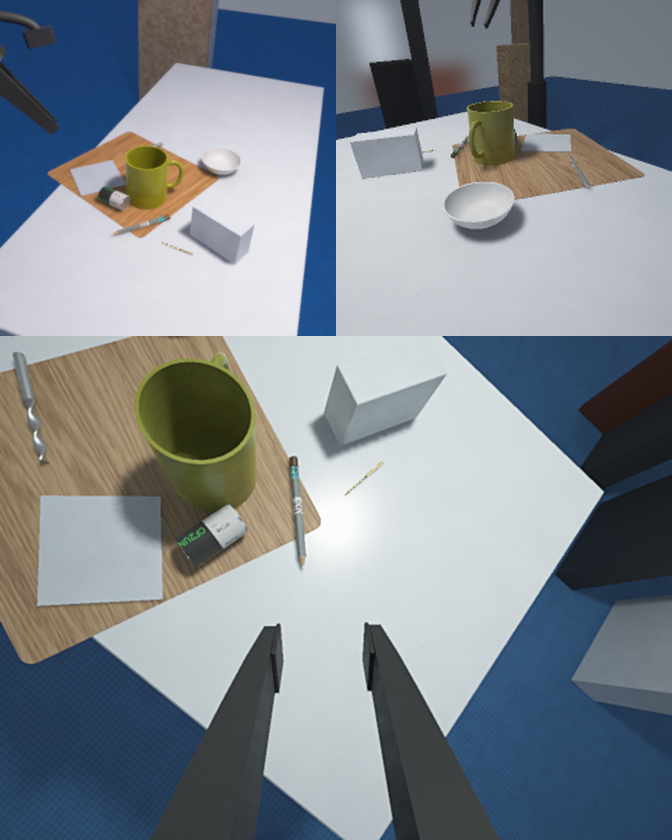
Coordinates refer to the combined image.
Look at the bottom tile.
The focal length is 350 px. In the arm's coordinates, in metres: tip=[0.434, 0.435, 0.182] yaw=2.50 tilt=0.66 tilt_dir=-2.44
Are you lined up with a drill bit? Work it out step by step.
Drill bit: pixel (367, 476)
Where the gripper would land if lowered straight down: (281, 640)
Error right in the picture ≈ 0.097 m
Error up in the picture ≈ 0.186 m
Picture right, in the arm's axes = (cos(yaw), sin(yaw)) = (cos(2.50), sin(2.50)) = (-0.801, 0.598)
Picture up, in the arm's axes = (-sin(yaw), cos(yaw)) = (-0.598, -0.801)
Move = error right × picture right + error up × picture up = 0.097 × (-0.801, 0.598) + 0.186 × (-0.598, -0.801) = (-0.189, -0.091) m
Target = tip + move = (0.434, 0.435) + (-0.189, -0.091) = (0.245, 0.344) m
Distance to move = √((-0.189)² + (-0.091)²) = 0.210 m
Lined up (within 0.02 m)? 0.210 ≥ 0.02, so no
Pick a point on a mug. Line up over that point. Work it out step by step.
Mug: pixel (200, 428)
Where the gripper would land if lowered straight down: (281, 640)
Error right in the picture ≈ -0.083 m
Error up in the picture ≈ 0.216 m
Picture right, in the arm's axes = (cos(yaw), sin(yaw)) = (cos(2.50), sin(2.50)) = (-0.801, 0.598)
Picture up, in the arm's axes = (-sin(yaw), cos(yaw)) = (-0.598, -0.801)
Move = error right × picture right + error up × picture up = -0.083 × (-0.801, 0.598) + 0.216 × (-0.598, -0.801) = (-0.063, -0.223) m
Target = tip + move = (0.434, 0.435) + (-0.063, -0.223) = (0.371, 0.212) m
Distance to move = √((-0.063)² + (-0.223)²) = 0.232 m
Lined up to begin with (within 0.02 m)? 0.232 ≥ 0.02, so no
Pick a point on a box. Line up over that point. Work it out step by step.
Box: pixel (383, 390)
Where the gripper would land if lowered straight down: (281, 640)
Error right in the picture ≈ 0.093 m
Error up in the picture ≈ 0.241 m
Picture right, in the arm's axes = (cos(yaw), sin(yaw)) = (cos(2.50), sin(2.50)) = (-0.801, 0.598)
Picture up, in the arm's axes = (-sin(yaw), cos(yaw)) = (-0.598, -0.801)
Move = error right × picture right + error up × picture up = 0.093 × (-0.801, 0.598) + 0.241 × (-0.598, -0.801) = (-0.219, -0.137) m
Target = tip + move = (0.434, 0.435) + (-0.219, -0.137) = (0.215, 0.298) m
Distance to move = √((-0.219)² + (-0.137)²) = 0.258 m
Lined up to begin with (within 0.02 m)? 0.258 ≥ 0.02, so no
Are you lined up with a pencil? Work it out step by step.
Pencil: pixel (297, 510)
Where the gripper would land if lowered straight down: (281, 640)
Error right in the picture ≈ 0.016 m
Error up in the picture ≈ 0.138 m
Picture right, in the arm's axes = (cos(yaw), sin(yaw)) = (cos(2.50), sin(2.50)) = (-0.801, 0.598)
Picture up, in the arm's axes = (-sin(yaw), cos(yaw)) = (-0.598, -0.801)
Move = error right × picture right + error up × picture up = 0.016 × (-0.801, 0.598) + 0.138 × (-0.598, -0.801) = (-0.095, -0.101) m
Target = tip + move = (0.434, 0.435) + (-0.095, -0.101) = (0.339, 0.334) m
Distance to move = √((-0.095)² + (-0.101)²) = 0.139 m
Lined up (within 0.02 m)? 0.139 ≥ 0.02, so no
